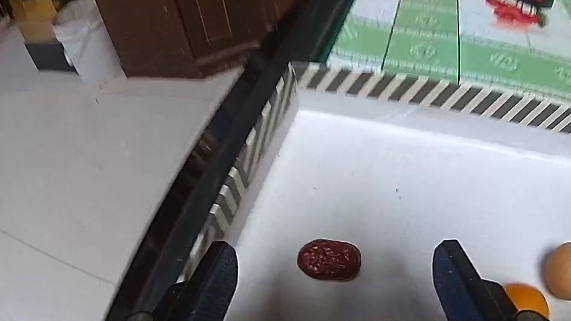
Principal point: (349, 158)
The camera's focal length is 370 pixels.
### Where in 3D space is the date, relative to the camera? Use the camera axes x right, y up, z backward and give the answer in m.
(-0.005, -0.049, -0.161)

